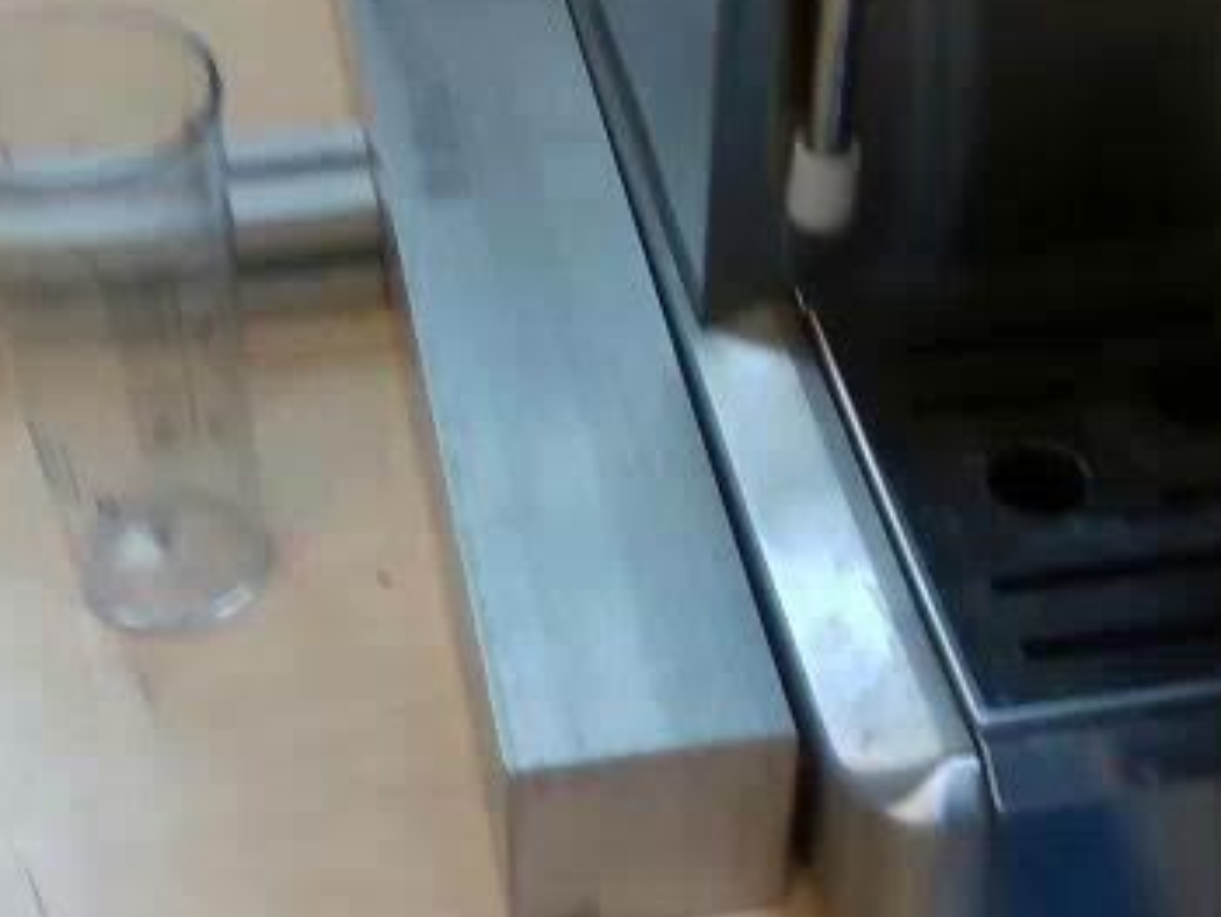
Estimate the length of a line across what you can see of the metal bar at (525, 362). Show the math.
True span ≈ 5.0 cm
Edge pixels: (419, 382), (666, 336)
Apparent span = sqrt((666 - 419)^2 + (382 - 336)^2) = 251 px
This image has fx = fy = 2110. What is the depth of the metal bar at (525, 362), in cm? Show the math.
Depth = focal length * true span / apparent span = 2110 * 5.0 / 251 = 42.0 cm
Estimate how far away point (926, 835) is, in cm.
34.6
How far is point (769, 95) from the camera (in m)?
0.382
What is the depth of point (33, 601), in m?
0.446
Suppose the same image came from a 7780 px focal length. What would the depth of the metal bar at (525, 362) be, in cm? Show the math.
Depth = focal length * true span / apparent span = 7780 * 5.0 / 251 = 155.0 cm
